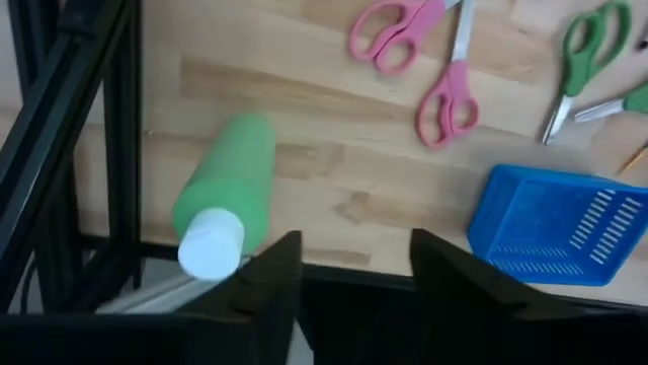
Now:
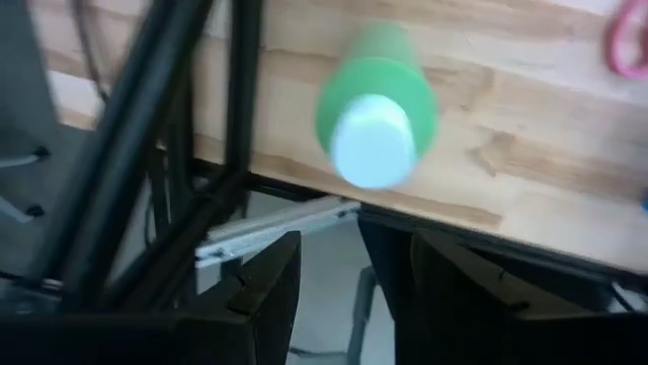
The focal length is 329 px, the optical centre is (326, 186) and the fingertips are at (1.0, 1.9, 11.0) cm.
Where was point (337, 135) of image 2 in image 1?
[182, 244]
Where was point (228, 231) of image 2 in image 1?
[118, 306]
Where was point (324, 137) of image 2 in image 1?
[179, 239]
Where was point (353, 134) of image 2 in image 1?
[194, 243]
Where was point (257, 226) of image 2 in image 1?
[148, 296]
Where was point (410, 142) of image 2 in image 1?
[241, 242]
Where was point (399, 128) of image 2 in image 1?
[229, 236]
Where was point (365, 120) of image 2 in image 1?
[202, 232]
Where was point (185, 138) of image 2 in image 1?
[68, 219]
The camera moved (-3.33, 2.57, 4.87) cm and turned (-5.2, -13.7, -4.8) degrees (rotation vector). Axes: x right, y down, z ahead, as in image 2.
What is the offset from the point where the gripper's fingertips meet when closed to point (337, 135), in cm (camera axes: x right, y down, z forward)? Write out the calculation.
Match in image 1: (182, 244)
Lens distortion: small
With the camera's turn undone = (182, 244) rotated by (5.2, 13.7, 4.8) degrees = (267, 202)
Parallax in x = 267 - 337 = -70 px
Pixels from centre = 267 - 326 = -59 px
Depth = (focal length · move right - pixels from centre · move ahead) / parallax = (329 · (-3.33) - (-59) · 4.87) / (-70) = (-1095.57 - (-287.33)) / (-70) = -808.24 / (-70) = 11.5 cm
Right of the camera = (x - centre x) · depth / focal length = (337 - 326) · 11.5 / 329 = 0.4 cm
Down from the camera = (y - centre y) · depth / focal length = (135 - 186) · 11.5 / 329 = -1.8 cm
From the fingertips = (right, down, depth) - fingertips = (0.4, -1.8, 11.5) - (1.0, 1.9, 11.0) = (-0.6, -3.7, 0.5) cm
If I closed now, would that point be between the fingertips? no
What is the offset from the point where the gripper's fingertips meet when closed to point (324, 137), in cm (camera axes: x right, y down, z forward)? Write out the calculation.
Match in image 1: (179, 239)
Lens distortion: small
With the camera's turn undone = (179, 239) rotated by (5.2, 13.7, 4.8) degrees = (264, 198)
Parallax in y = 198 - 137 = 61 px
Pixels from centre = 198 - 186 = 12 px
Depth = (focal length · move down - pixels from centre · move ahead) / parallax = (329 · 2.57 - 12 · 4.87) / 61 = (845.53 - 58.44) / 61 = 787.09 / 61 = 12.9 cm
Right of the camera = (x - centre x) · depth / focal length = (324 - 326) · 12.9 / 329 = -0.1 cm
Down from the camera = (y - centre y) · depth / focal length = (137 - 186) · 12.9 / 329 = -1.9 cm
From the fingertips = (right, down, depth) - fingertips = (-0.1, -1.9, 12.9) - (1.0, 1.9, 11.0) = (-1.1, -3.8, 1.9) cm
If I closed now, would that point be between the fingertips? no
